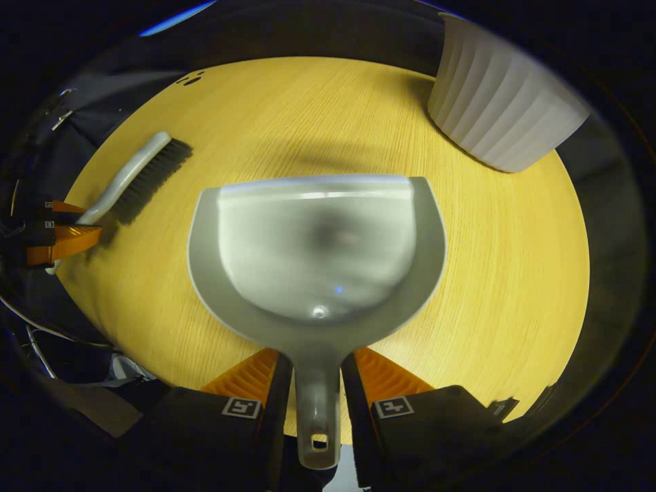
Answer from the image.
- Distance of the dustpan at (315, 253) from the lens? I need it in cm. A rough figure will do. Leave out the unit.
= 17
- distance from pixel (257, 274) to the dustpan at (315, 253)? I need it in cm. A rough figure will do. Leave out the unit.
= 5
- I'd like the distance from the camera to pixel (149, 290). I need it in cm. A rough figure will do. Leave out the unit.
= 18
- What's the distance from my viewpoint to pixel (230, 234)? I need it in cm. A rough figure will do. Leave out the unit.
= 17
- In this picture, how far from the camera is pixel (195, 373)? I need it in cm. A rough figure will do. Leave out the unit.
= 15
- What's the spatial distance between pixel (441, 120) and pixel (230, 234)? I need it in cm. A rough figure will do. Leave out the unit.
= 31
